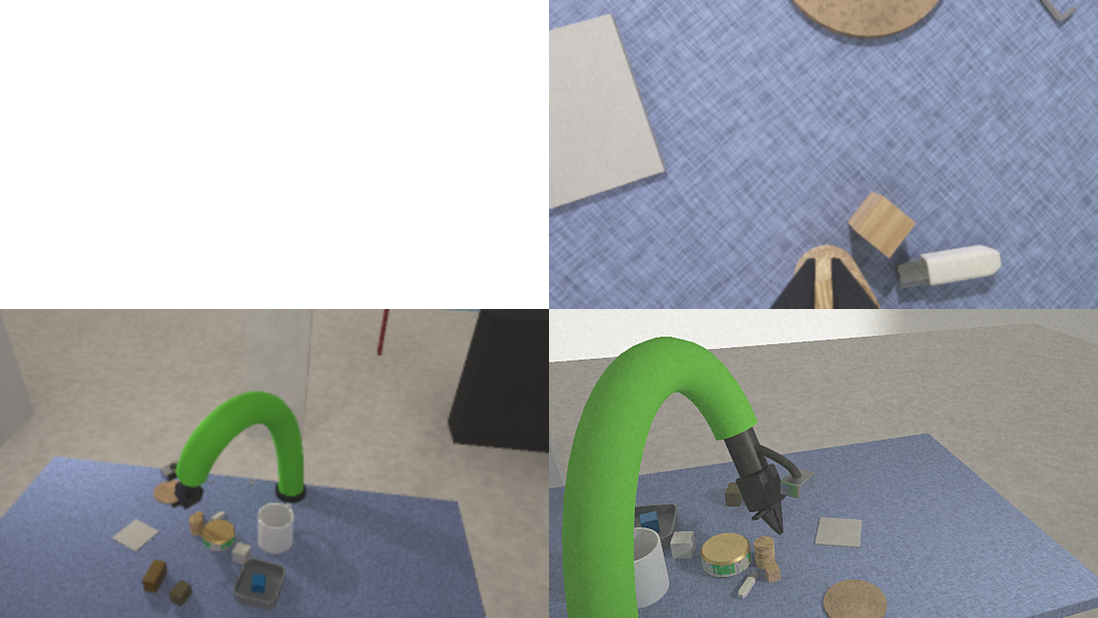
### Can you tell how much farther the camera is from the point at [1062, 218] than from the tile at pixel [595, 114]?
~2 cm

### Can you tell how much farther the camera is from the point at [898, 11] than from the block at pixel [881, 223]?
~2 cm

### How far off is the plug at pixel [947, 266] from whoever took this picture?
~15 cm

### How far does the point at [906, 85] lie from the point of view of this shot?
~16 cm

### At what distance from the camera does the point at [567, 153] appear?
~14 cm

